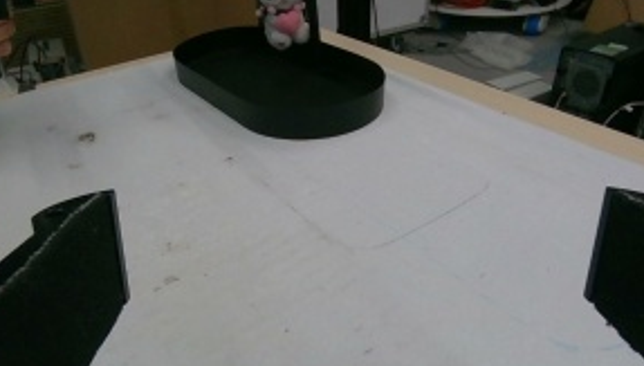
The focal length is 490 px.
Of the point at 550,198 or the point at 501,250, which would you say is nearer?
the point at 501,250

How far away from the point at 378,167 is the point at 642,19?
7.735 ft

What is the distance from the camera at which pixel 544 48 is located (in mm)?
2522

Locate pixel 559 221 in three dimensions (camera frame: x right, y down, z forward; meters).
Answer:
(0.158, 0.025, 0.330)

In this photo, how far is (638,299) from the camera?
76 millimetres

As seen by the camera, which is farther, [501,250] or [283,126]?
[283,126]

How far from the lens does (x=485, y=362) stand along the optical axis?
0.787 feet

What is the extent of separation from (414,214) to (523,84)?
161.2cm

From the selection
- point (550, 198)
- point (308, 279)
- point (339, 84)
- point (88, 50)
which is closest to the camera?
point (308, 279)

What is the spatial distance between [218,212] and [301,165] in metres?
0.09

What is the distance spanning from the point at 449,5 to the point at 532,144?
2.55 meters

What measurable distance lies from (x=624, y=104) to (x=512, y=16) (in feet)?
4.55

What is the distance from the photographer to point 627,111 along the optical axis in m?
1.49

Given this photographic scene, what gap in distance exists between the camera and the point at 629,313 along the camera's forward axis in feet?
0.26

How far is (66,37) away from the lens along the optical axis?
246.5 cm

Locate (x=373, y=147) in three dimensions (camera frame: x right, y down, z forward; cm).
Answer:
(4.4, -3.1, 42.3)

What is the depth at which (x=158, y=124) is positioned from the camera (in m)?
0.48

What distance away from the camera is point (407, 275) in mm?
291

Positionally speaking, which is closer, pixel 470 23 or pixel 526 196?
pixel 526 196

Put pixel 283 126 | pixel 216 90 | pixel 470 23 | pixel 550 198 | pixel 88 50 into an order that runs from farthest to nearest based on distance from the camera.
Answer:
1. pixel 470 23
2. pixel 88 50
3. pixel 216 90
4. pixel 283 126
5. pixel 550 198

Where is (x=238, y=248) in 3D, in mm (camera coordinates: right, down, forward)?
(-54, 42, 317)

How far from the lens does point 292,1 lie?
531 millimetres
